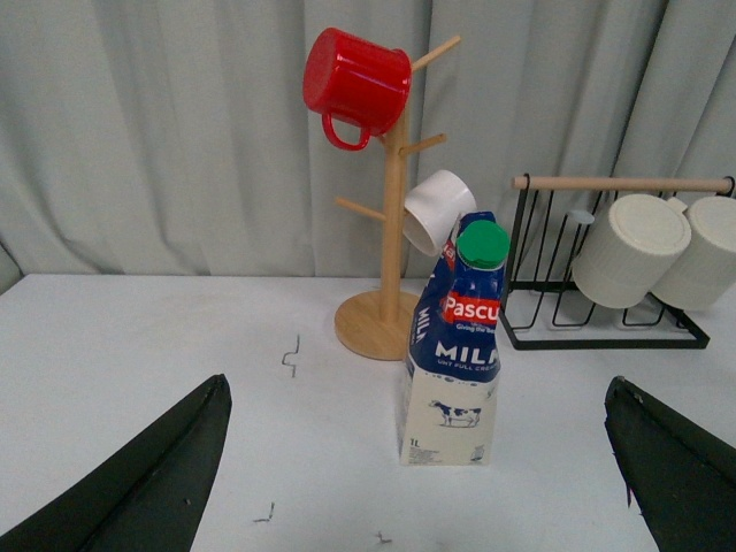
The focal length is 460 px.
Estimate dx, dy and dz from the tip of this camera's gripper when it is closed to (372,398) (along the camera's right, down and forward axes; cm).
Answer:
(-0.5, 9.1, 34.8)

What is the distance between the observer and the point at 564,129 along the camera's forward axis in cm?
52.3

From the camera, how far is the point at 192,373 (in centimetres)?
47.5

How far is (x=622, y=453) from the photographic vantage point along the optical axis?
0.093m

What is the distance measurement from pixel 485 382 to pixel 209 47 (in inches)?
16.03

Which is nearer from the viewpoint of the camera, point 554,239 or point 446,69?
point 446,69

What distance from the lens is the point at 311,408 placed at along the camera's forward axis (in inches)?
17.20

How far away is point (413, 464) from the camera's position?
1.250 feet

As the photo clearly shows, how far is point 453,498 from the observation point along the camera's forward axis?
359mm

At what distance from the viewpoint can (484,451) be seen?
14.71 inches

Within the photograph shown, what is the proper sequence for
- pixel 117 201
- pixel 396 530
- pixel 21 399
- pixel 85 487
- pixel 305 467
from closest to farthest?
1. pixel 85 487
2. pixel 396 530
3. pixel 305 467
4. pixel 21 399
5. pixel 117 201

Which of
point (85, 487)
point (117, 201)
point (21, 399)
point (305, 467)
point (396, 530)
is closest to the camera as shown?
point (85, 487)

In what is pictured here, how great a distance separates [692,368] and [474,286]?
0.368m

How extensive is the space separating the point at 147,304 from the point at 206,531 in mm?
333

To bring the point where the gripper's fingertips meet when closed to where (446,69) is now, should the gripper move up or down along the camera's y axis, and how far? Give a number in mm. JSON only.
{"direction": "up", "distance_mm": 239}

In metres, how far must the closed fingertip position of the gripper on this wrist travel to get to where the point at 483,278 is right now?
0.199

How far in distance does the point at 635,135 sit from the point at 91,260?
70.5 centimetres

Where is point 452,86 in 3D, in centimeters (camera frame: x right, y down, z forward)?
(8.8, -20.4, 47.5)

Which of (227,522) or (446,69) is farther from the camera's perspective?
(446,69)

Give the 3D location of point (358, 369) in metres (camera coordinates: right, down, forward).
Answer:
(-0.010, 0.091, 0.483)

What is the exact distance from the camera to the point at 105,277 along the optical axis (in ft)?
2.078

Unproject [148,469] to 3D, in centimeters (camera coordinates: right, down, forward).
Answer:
(-3.4, 2.9, 7.0)

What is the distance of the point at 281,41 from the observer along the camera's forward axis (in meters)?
0.459

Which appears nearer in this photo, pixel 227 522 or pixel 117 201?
pixel 227 522

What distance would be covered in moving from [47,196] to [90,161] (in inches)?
3.52

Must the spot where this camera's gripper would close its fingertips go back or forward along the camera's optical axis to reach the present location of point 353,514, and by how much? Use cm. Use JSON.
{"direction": "forward", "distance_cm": 24.5}

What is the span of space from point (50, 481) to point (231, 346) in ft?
0.657
